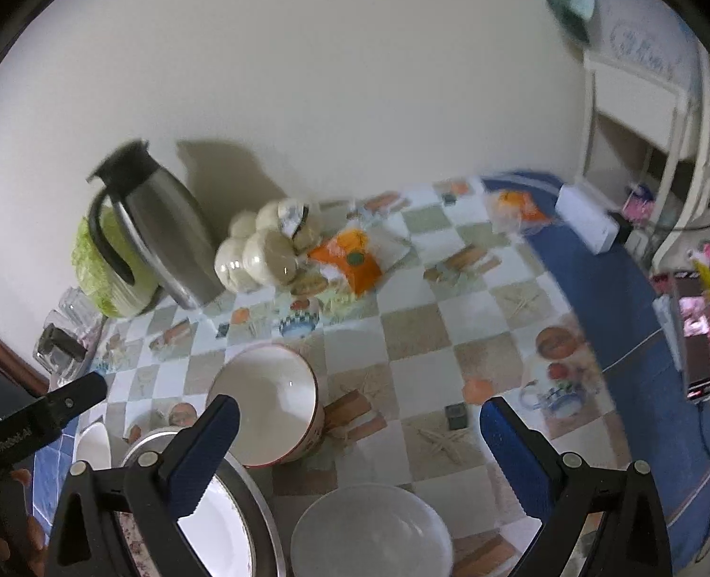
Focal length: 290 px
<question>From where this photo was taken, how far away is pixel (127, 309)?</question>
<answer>About 41.0 centimeters from the camera.</answer>
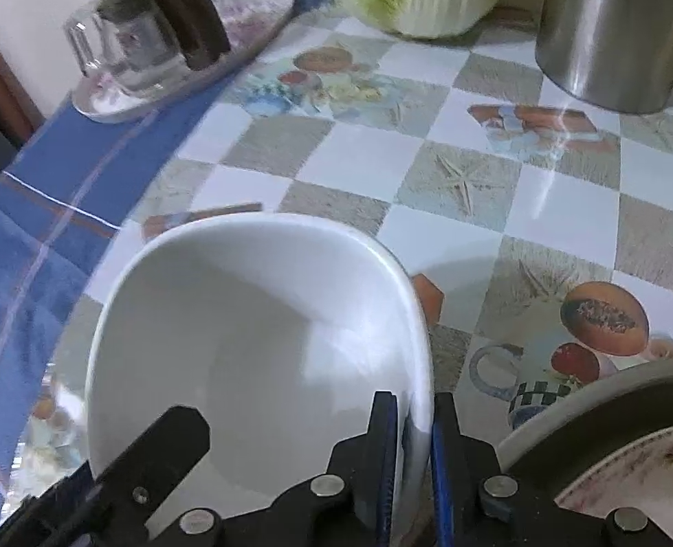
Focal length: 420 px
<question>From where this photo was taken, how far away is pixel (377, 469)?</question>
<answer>About 8.2 centimeters from the camera.</answer>
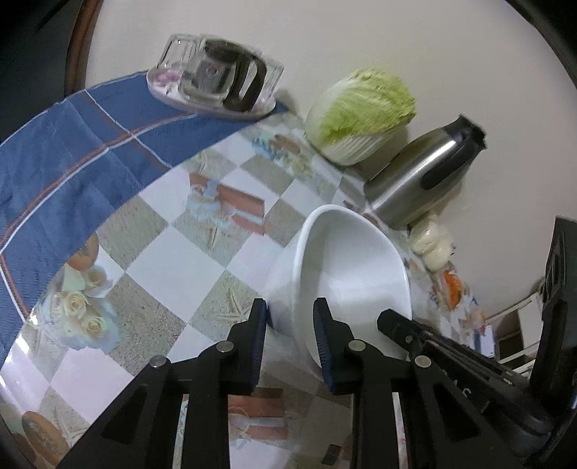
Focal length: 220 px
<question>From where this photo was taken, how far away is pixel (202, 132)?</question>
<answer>About 25.9 centimeters from the camera.</answer>
